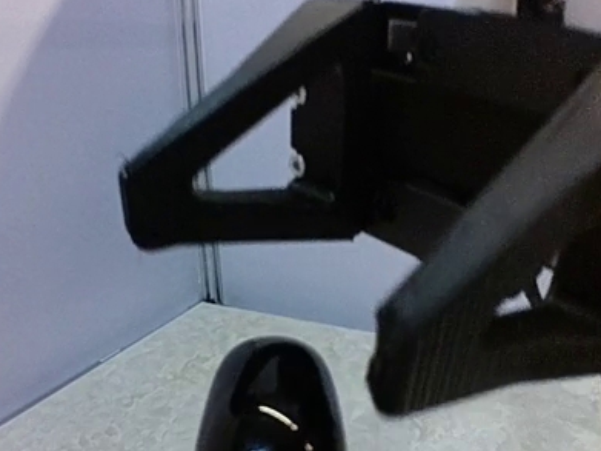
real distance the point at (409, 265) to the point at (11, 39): 67cm
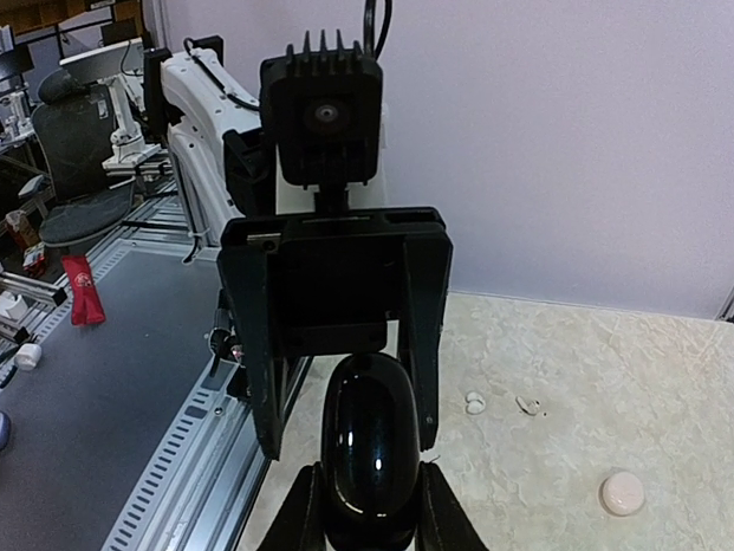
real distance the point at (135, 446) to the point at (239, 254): 39cm
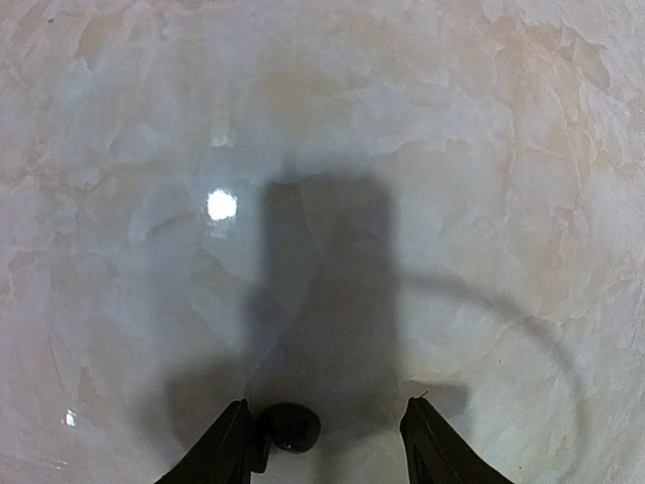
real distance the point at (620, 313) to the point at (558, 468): 9cm
